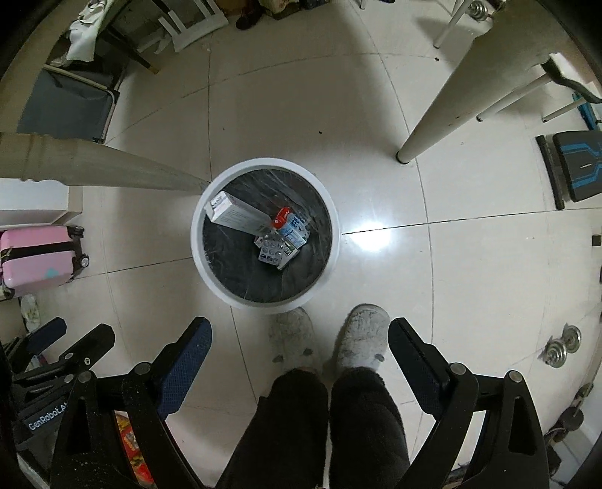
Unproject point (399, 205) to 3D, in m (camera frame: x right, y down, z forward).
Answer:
(0.260, -0.137, 0.567)

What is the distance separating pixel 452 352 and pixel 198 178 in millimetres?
928

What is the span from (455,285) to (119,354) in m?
1.35

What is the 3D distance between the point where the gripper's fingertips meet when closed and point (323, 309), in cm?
50.2

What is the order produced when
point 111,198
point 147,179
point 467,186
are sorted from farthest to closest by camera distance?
point 111,198, point 467,186, point 147,179

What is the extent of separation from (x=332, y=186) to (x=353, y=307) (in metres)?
0.33

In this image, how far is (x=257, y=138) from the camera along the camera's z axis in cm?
59.3

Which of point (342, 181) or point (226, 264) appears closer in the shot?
point (226, 264)

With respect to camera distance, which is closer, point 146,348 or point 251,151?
point 251,151

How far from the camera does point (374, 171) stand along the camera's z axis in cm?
56.5

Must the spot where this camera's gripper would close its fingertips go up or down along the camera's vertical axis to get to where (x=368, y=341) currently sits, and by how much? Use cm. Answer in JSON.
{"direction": "down", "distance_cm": 17.7}

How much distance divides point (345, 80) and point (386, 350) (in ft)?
2.63

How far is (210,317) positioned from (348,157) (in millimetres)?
615

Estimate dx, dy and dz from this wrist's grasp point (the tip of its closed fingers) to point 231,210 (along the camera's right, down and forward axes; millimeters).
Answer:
(-114, -114, 233)

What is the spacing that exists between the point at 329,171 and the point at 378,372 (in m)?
0.59

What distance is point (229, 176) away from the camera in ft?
1.17

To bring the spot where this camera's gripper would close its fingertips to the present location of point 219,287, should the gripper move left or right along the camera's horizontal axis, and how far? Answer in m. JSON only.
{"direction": "left", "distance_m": 0.140}

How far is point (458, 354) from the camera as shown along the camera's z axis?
581mm

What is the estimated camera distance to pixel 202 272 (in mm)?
371

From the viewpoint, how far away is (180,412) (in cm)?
74.3

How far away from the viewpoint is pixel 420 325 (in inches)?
23.18

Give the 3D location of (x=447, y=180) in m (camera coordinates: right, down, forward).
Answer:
(0.416, -0.218, 0.539)

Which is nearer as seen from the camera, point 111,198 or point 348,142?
point 348,142

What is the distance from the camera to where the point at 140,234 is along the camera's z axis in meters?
0.67

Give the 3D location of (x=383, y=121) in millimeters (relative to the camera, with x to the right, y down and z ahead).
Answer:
(232, -382, 544)

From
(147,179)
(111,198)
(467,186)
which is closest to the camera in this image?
(147,179)

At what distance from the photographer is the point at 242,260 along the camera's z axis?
0.50 meters
